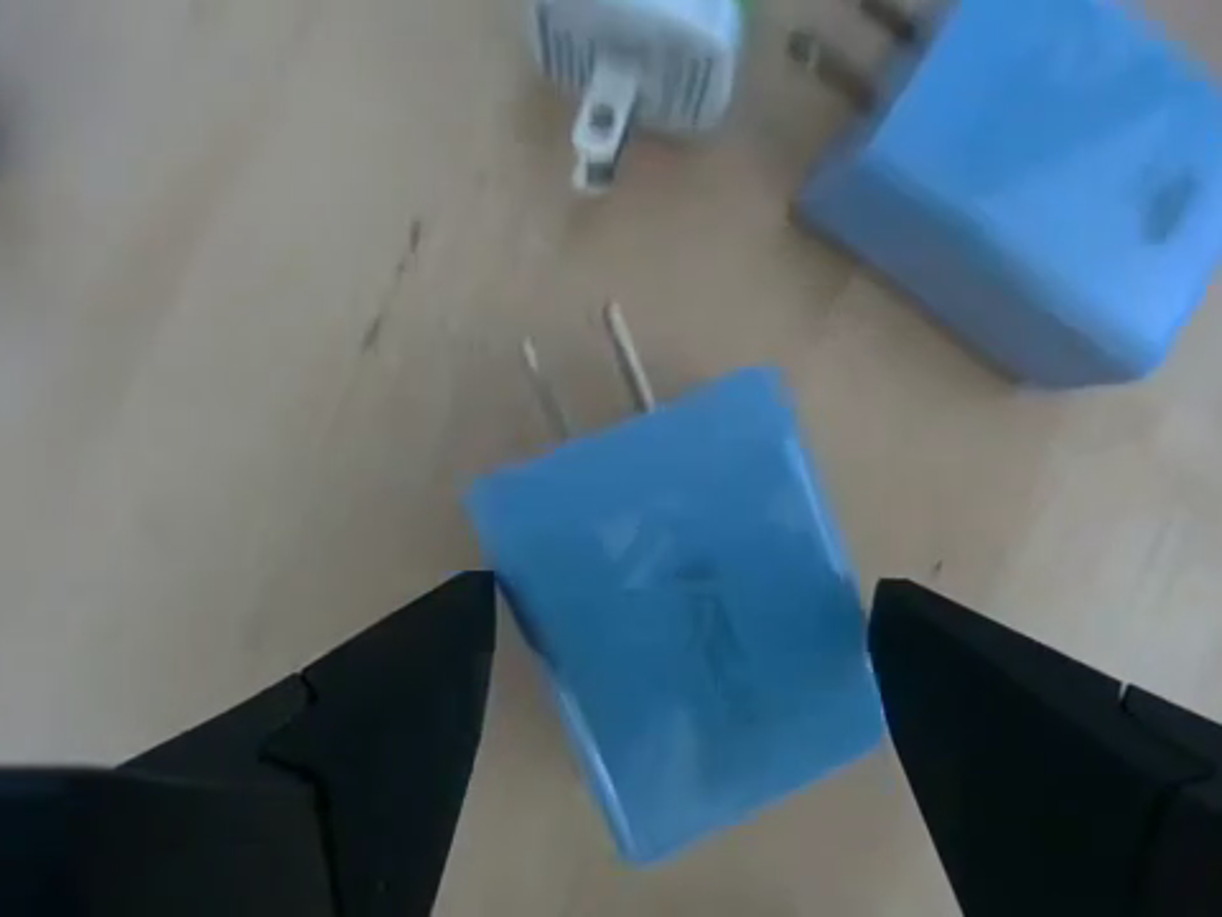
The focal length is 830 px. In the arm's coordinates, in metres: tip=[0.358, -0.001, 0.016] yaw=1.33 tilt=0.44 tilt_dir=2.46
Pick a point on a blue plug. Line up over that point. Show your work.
Blue plug: pixel (678, 604)
Spot straight below the gripper: (679, 611)
Gap right in the picture: about -0.003 m
Gap up in the picture: about 0.002 m
Picture right, in the arm's axes = (cos(yaw), sin(yaw)) = (cos(1.33), sin(1.33)) = (0.238, 0.971)
Picture up, in the arm's axes = (-sin(yaw), cos(yaw)) = (-0.971, 0.238)
Move = gap right * picture right + gap up * picture up = -0.003 * (0.238, 0.971) + 0.002 * (-0.971, 0.238) = (-0.003, -0.002) m
Target = tip + move = (0.358, -0.001) + (-0.003, -0.002) = (0.355, -0.003) m
Length of the move = sqrt((-0.003)^2 + (-0.002)^2) = 0.004 m
Already lined up (within 0.02 m)? 0.004 < 0.02, so yes
